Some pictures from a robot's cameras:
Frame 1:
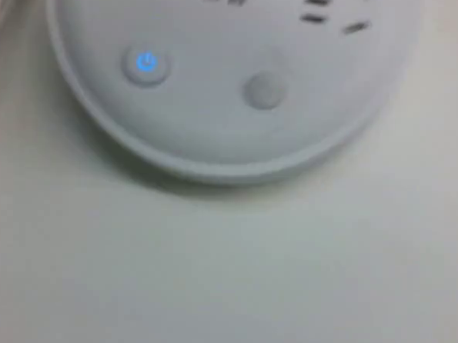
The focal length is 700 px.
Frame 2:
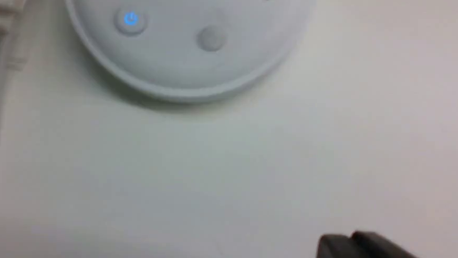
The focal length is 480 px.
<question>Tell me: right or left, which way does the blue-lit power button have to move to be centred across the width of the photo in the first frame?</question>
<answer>right</answer>
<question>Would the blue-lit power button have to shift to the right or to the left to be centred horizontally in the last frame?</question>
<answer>right</answer>
